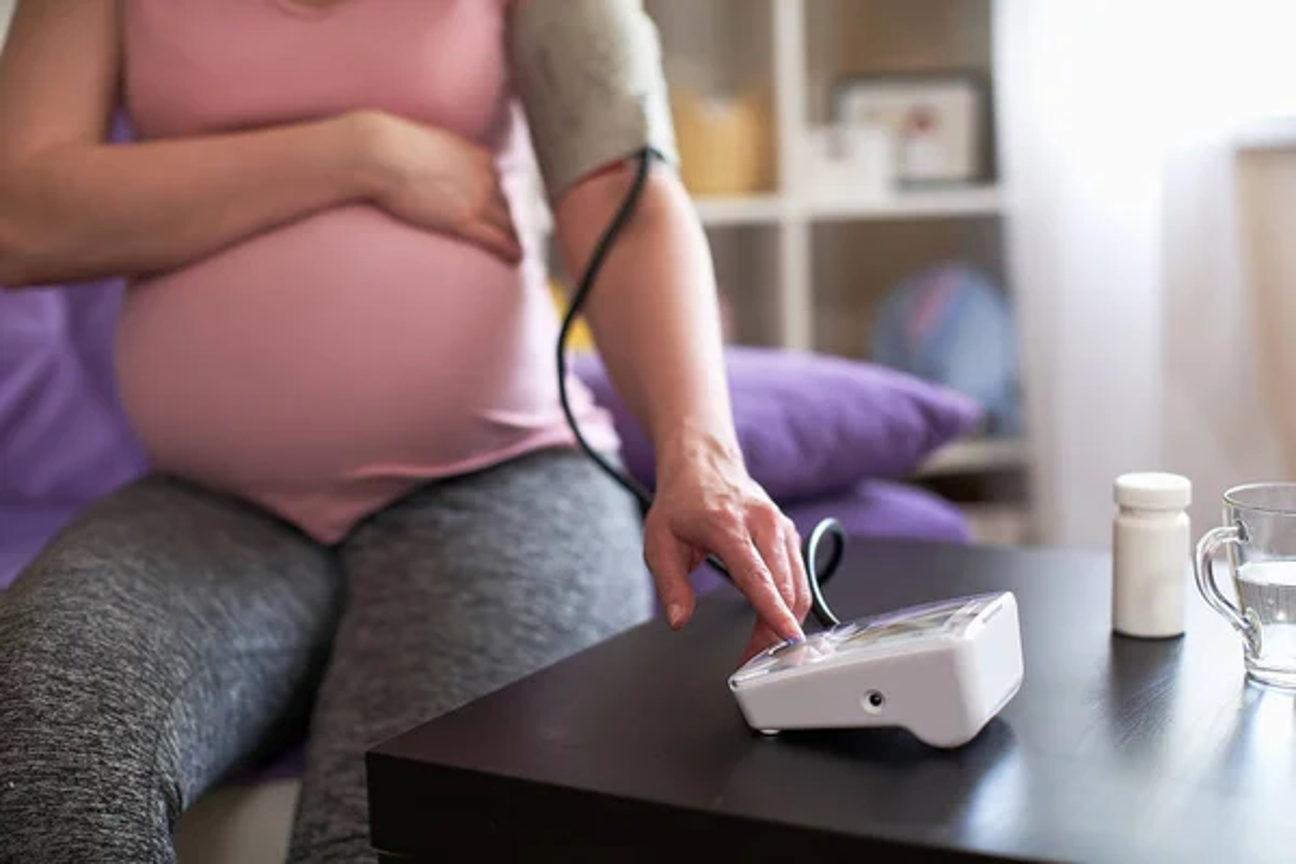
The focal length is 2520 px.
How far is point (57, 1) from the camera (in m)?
1.757
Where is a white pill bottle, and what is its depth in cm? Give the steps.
Location: (1152, 554)
Edge pixels: (1148, 638), (1154, 471)
Apparent size = √((1154 - 1148)² + (638 - 471)²) = 167 px
True size ≈ 9.5 cm
Distance from the camera = focal length × true size / apparent size = 2520 × 9.5 / 167 = 143.4 cm
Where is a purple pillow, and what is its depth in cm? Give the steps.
Location: (813, 420)
Edge pixels: (597, 398), (977, 424)
Apparent size = √((977 - 597)² + (424 - 398)²) = 381 px
True size ≈ 34.1 cm
Distance from the camera = focal length × true size / apparent size = 2520 × 34.1 / 381 = 225.5 cm
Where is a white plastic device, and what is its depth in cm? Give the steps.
Location: (893, 672)
Edge pixels: (735, 696), (1020, 653)
Apparent size = √((1020 - 735)² + (696 - 653)²) = 288 px
True size ≈ 14.6 cm
Distance from the camera = focal length × true size / apparent size = 2520 × 14.6 / 288 = 127.8 cm
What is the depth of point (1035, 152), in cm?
299.5
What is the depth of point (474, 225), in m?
1.739
